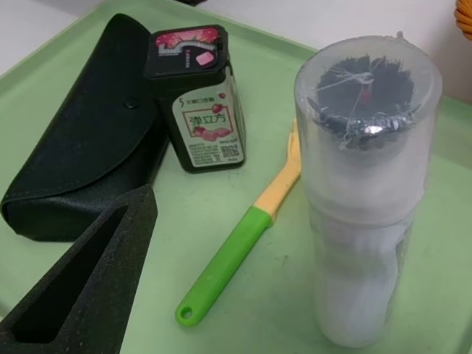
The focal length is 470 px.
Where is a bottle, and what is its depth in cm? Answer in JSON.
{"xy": [371, 82], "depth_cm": 11.7}
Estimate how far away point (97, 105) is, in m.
0.290
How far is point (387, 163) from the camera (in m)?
0.121
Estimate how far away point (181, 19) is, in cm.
39.6
